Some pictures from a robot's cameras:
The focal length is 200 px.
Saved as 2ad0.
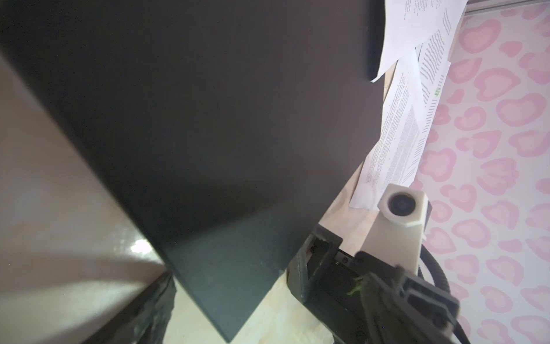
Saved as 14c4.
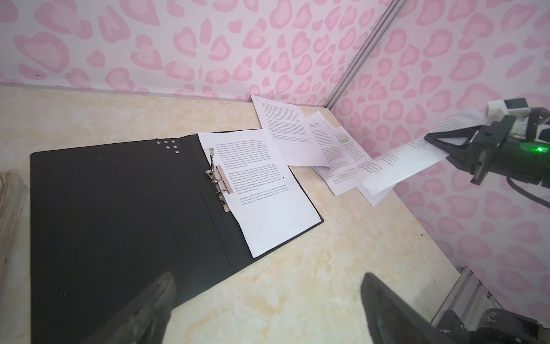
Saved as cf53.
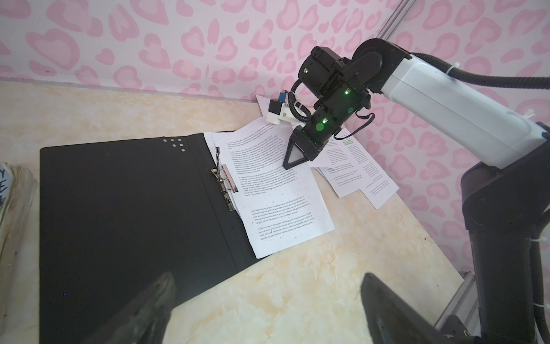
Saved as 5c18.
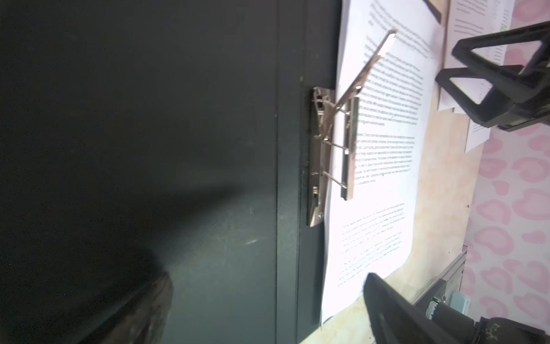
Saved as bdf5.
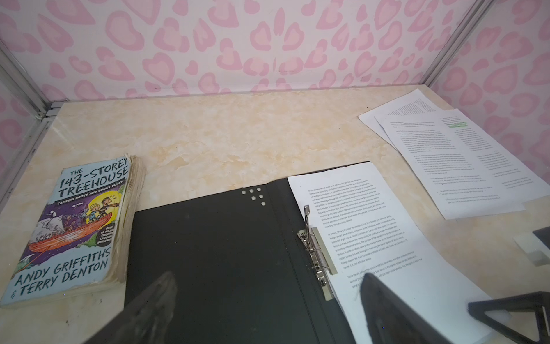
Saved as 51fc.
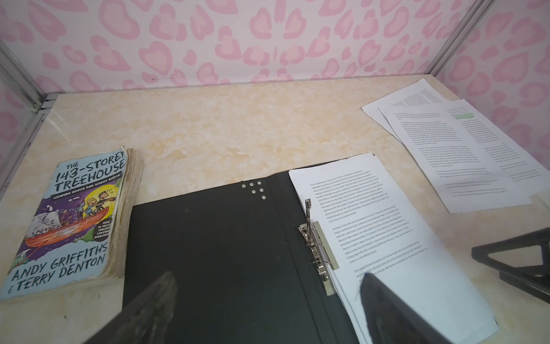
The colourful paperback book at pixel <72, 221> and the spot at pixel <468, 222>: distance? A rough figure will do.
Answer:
Around 66cm
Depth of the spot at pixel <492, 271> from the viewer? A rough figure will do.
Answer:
Around 34cm
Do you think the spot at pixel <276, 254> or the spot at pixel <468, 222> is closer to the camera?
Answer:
The spot at pixel <276, 254>
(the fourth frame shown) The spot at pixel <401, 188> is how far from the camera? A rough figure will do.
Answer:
Around 26cm
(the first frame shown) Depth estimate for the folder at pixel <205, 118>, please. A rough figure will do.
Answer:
Around 8cm
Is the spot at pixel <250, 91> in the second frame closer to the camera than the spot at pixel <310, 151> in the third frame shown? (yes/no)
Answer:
No
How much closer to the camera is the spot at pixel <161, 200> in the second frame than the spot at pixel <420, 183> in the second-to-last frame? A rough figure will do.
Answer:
10cm
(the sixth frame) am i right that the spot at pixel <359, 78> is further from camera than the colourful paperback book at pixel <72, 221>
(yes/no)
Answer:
Yes
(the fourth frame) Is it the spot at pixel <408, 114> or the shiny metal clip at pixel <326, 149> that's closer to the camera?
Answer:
The shiny metal clip at pixel <326, 149>
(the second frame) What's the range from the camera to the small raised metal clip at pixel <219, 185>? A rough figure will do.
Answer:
Around 42cm
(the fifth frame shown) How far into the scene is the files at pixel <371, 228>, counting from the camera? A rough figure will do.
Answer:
Around 36cm
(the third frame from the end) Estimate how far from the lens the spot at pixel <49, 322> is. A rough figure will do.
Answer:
Around 8cm
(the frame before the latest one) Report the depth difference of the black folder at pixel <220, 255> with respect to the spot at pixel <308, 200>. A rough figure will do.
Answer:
Around -8cm
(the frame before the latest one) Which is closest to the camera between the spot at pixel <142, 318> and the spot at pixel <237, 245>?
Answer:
The spot at pixel <142, 318>
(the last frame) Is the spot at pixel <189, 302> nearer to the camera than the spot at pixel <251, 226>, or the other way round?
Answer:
The spot at pixel <189, 302>
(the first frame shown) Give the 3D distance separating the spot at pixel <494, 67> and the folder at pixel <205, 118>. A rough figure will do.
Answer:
Around 75cm
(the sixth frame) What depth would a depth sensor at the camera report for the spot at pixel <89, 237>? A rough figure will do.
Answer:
Around 25cm
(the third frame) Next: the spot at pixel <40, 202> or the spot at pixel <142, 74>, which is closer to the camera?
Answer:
The spot at pixel <40, 202>
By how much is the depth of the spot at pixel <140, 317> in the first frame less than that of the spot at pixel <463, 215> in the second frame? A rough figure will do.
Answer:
56cm
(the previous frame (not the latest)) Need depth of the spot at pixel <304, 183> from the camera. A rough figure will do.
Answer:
Around 39cm
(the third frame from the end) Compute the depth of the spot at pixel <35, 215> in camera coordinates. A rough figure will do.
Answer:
Around 7cm
